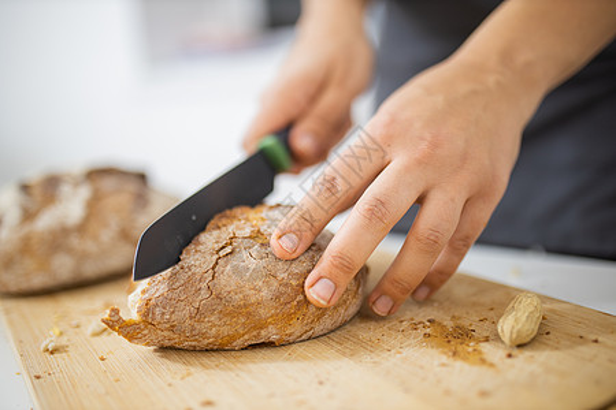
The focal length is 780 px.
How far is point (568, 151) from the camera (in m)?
0.664
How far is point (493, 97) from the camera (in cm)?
48.6
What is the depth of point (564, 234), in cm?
65.7
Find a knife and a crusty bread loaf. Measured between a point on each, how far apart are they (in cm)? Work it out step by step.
Knife: pixel (211, 204), depth: about 51.7 cm
Crusty bread loaf: pixel (234, 290), depth: about 45.9 cm
Difference in the image plane: about 5.5 cm
Depth difference = 51.7 - 45.9 = 5.8 cm
Total distance = sqrt(difference in the image plane^2 + depth difference^2) = sqrt(5.5^2 + 5.8^2) = 8.0 cm
